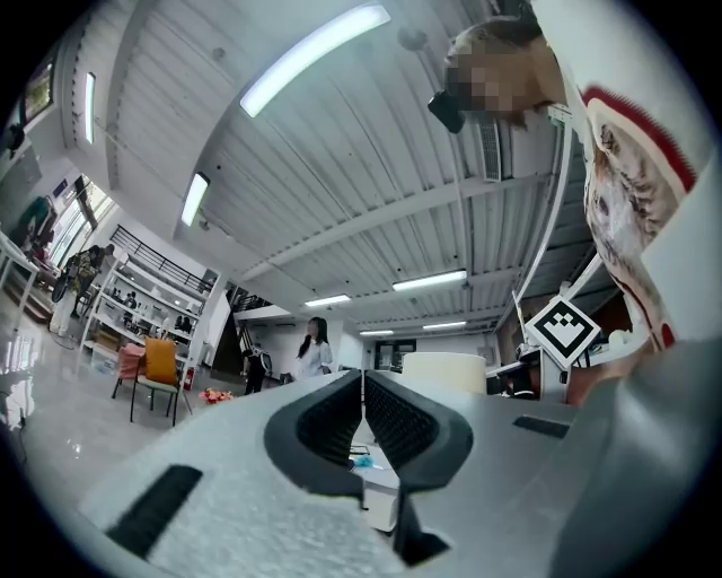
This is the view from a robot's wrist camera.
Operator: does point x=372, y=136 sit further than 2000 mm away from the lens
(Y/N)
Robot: N
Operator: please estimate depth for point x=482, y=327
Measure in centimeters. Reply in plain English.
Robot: From the viewpoint of this photo, point x=482, y=327 is 523.4 cm away.
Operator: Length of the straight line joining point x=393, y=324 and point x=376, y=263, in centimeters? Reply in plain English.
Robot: Going straight from point x=393, y=324 to point x=376, y=263 covers 315.8 cm.
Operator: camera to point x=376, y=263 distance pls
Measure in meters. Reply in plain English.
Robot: From the lens, point x=376, y=263 is about 3.118 m away.
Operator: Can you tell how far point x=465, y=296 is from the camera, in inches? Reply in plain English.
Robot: The camera is separated from point x=465, y=296 by 147.7 in.
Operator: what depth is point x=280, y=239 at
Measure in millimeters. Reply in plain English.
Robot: From the lens, point x=280, y=239 is about 2766 mm away.
